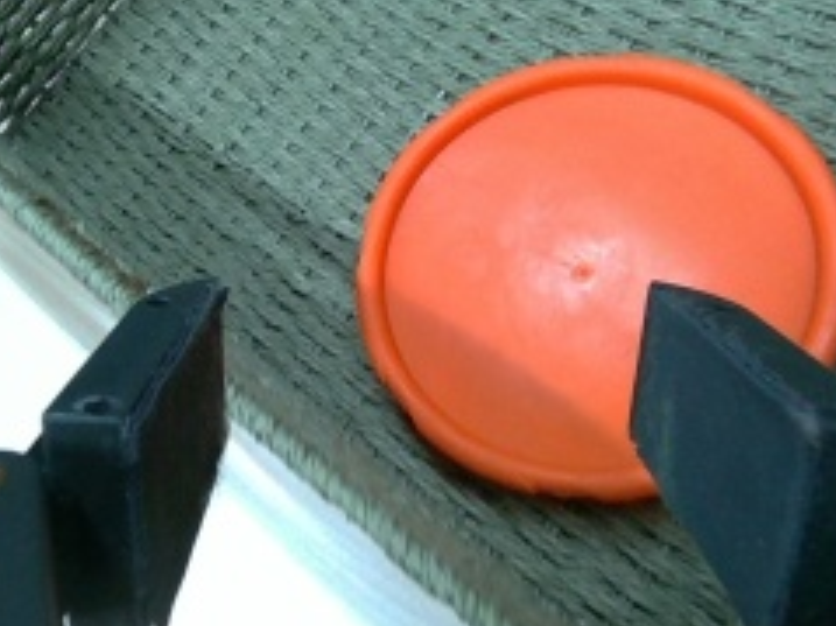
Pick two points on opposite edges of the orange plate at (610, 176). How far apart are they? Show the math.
True span ≈ 14.7 cm
Edges: (405, 410), (792, 122)
Span in the image = √((792 - 405)² + (410 - 122)²) = 482 px
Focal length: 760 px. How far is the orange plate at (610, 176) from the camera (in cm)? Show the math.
Distance = focal length × true span / span in the image = 760 × 14.7 / 482 = 23.2 cm
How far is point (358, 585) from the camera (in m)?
0.25
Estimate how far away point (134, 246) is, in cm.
33.6
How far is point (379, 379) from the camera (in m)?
0.27
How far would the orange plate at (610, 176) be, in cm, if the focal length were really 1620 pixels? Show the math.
Distance = focal length × true span / span in the image = 1620 × 14.7 / 482 = 49.4 cm
